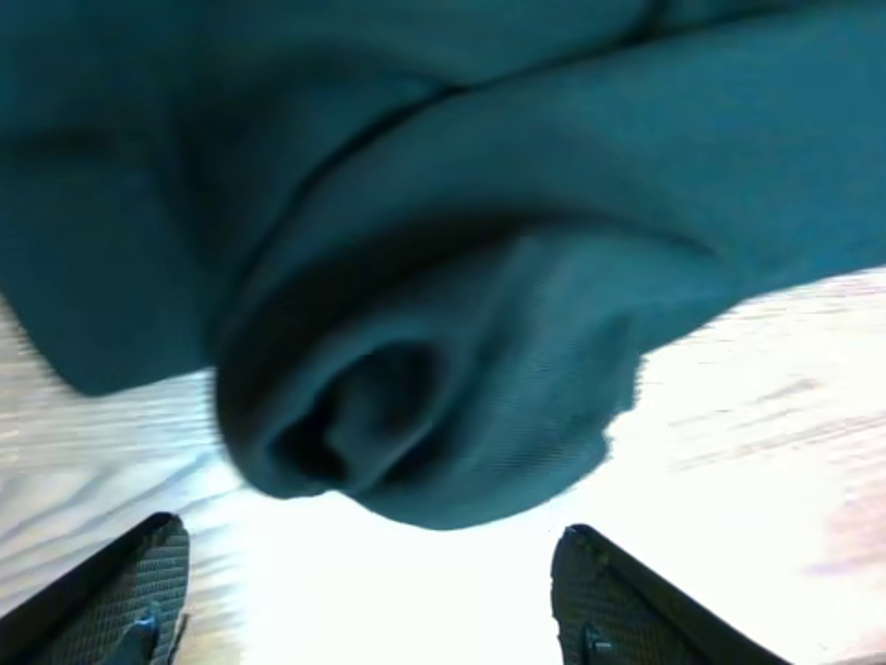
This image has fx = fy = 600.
To line up with the shirt @ (410, 386), the gripper must shift right.
Only counting the approach direction, the shirt @ (410, 386) is forward of the fingertip plane by 9.2 cm.
